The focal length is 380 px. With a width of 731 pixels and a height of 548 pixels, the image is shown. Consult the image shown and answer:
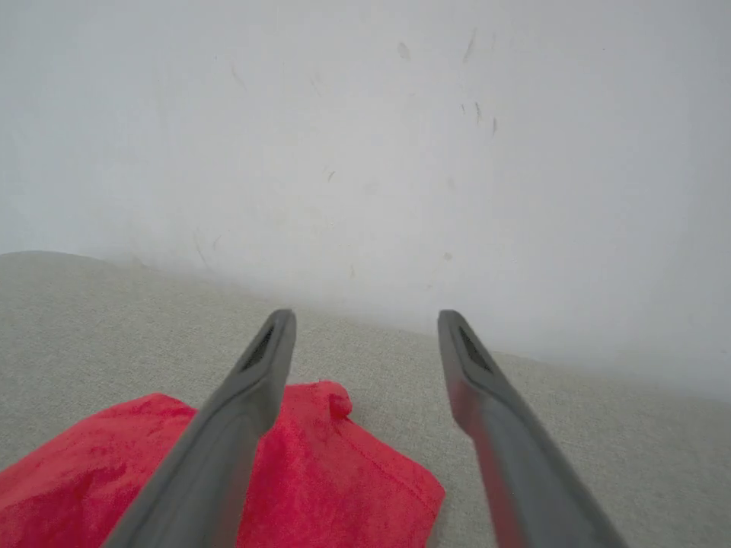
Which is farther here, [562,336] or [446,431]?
[562,336]

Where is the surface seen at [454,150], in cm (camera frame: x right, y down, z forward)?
(9.1, -12.7, 39.3)

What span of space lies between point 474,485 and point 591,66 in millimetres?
348

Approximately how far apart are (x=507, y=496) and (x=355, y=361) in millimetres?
296

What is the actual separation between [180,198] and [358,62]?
1.094 feet

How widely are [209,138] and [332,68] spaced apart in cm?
19.7

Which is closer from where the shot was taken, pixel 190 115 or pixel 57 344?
pixel 57 344

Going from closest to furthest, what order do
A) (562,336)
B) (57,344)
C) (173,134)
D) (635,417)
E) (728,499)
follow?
(728,499) < (635,417) < (57,344) < (562,336) < (173,134)

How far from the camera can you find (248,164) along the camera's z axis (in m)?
0.49

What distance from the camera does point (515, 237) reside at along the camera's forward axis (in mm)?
405

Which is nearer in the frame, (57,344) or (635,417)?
(635,417)

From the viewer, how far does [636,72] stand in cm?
31.1

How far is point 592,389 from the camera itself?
0.32 metres

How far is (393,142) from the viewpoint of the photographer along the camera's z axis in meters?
0.41

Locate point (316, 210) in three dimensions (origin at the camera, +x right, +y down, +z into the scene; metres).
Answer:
(-0.063, -0.081, 0.487)

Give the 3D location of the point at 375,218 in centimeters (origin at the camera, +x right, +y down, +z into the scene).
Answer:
(1.1, -6.7, 46.0)

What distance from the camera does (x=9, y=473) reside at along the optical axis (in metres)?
0.19

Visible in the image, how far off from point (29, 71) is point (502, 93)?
0.69 metres

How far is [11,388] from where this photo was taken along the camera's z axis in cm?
30.3

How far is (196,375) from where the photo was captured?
321mm

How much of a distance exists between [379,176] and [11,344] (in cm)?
42.2

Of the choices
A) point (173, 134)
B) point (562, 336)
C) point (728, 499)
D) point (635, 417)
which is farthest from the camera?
point (173, 134)

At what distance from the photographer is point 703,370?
1.256 feet
